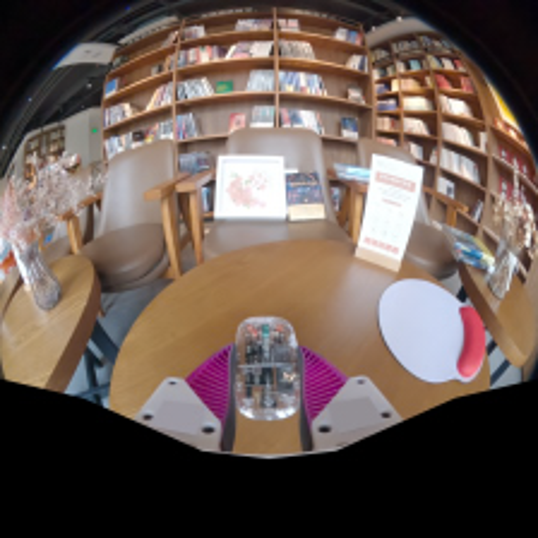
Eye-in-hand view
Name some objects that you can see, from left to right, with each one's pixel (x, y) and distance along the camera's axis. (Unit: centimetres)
1. brown leather chair: [135, 241]; 72.1 cm
2. white framed picture: [246, 186]; 84.6 cm
3. brown leather chair: [301, 150]; 86.9 cm
4. dark book: [306, 198]; 84.7 cm
5. dark book: [349, 126]; 153.8 cm
6. white sign stand: [395, 188]; 32.5 cm
7. white round mat: [421, 325]; 26.0 cm
8. brown leather chair: [428, 248]; 68.3 cm

